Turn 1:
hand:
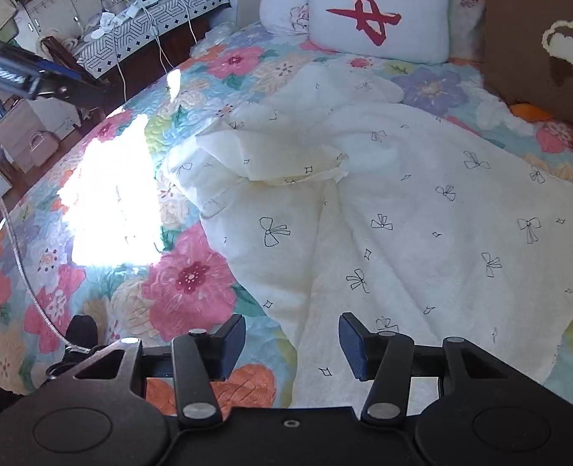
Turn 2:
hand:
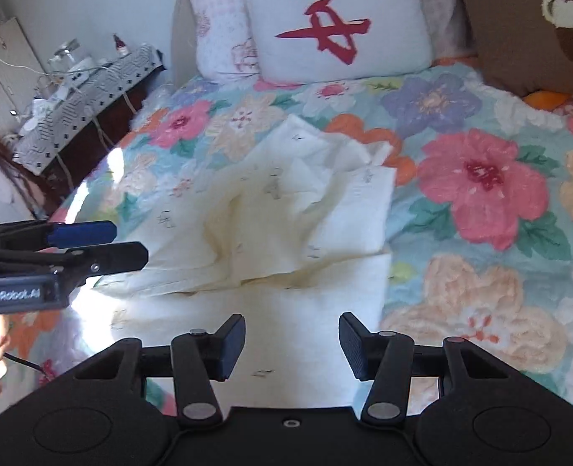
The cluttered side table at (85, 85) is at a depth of 94.0 centimeters.
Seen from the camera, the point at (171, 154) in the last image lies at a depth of 55.0 centimeters.
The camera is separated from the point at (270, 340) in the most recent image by 23.2 centimeters.
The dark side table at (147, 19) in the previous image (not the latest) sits 99.8 centimeters from the camera.
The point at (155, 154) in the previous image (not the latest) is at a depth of 55.7 centimeters.
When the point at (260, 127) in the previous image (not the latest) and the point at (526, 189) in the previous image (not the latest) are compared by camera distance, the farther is the point at (260, 127) in the previous image (not the latest).
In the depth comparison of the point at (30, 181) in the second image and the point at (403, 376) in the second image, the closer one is the point at (403, 376) in the second image.
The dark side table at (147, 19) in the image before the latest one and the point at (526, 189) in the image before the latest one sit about 141.3 centimeters from each other.
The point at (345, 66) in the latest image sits 48.4 centimeters from the camera.
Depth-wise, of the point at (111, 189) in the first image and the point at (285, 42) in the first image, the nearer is the point at (111, 189) in the first image.
